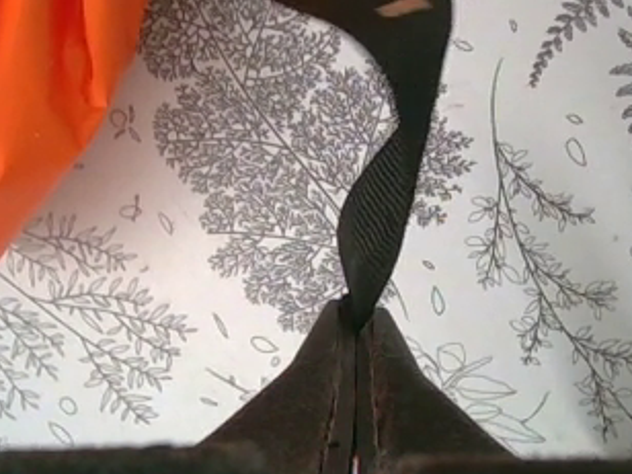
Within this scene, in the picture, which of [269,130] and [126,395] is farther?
[126,395]

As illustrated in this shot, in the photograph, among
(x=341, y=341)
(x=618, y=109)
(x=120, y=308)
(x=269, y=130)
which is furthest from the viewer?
(x=120, y=308)

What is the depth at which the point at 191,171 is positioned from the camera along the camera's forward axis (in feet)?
0.828

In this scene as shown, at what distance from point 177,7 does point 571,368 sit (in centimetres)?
15.9

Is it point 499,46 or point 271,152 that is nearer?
point 499,46

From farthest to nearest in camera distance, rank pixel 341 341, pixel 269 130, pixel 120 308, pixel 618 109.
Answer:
pixel 120 308
pixel 269 130
pixel 618 109
pixel 341 341

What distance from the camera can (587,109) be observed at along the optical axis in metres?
0.219

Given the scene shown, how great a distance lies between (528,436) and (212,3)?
16.1 centimetres

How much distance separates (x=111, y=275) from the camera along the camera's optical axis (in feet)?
0.875

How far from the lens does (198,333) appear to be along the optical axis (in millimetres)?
263

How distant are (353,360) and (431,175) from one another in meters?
0.129

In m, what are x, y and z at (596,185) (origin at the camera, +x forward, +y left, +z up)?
(0.223, -0.079, 0.014)

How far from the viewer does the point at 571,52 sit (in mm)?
217

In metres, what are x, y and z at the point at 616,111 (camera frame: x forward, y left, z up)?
(0.217, -0.083, 0.035)

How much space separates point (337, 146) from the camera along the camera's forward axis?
239 millimetres

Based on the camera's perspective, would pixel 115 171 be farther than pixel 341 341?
Yes

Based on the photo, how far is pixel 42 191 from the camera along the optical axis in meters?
0.204

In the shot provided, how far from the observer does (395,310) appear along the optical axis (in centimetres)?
24.5

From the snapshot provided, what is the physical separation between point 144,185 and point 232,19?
0.194 feet

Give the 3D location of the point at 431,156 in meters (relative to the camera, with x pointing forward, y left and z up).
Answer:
(0.233, -0.034, 0.023)

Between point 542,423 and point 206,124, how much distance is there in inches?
5.37

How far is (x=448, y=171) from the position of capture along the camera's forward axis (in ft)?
0.763

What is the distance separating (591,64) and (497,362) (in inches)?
3.57
